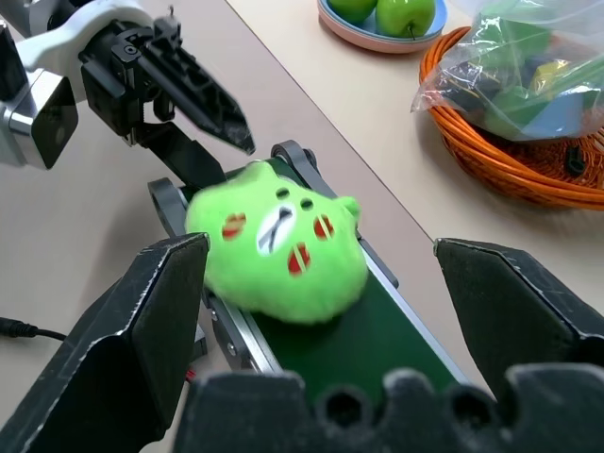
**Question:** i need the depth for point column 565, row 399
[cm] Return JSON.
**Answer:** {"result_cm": 4.8}

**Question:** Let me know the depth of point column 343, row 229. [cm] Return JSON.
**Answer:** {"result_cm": 19.3}

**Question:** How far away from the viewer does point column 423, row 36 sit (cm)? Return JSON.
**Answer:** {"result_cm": 45.6}

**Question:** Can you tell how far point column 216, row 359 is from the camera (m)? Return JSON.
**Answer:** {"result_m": 0.234}

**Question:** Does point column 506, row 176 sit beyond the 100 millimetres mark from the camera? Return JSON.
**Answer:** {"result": true}

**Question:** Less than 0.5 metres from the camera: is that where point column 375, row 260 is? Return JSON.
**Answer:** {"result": true}

